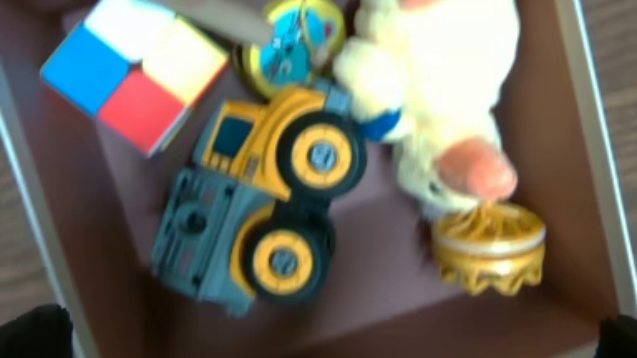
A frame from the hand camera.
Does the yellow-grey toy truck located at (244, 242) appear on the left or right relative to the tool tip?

Left.

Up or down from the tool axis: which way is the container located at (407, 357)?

In the tool frame, the vertical direction toward the container located at (407, 357) is down.

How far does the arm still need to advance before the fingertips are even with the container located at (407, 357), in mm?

Still 105 millimeters.

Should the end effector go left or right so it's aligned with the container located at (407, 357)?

I'm going with right.

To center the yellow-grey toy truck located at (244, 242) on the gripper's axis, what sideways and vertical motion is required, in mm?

You'd move 35 millimeters to the left and 55 millimeters down.

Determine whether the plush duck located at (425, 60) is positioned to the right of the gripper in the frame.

Yes

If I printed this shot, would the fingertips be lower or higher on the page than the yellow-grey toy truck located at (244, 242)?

The fingertips are lower in the shot.

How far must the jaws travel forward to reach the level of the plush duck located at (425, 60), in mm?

125 millimeters or so.

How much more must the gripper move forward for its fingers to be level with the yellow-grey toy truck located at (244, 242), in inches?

Approx. 3.9 inches.

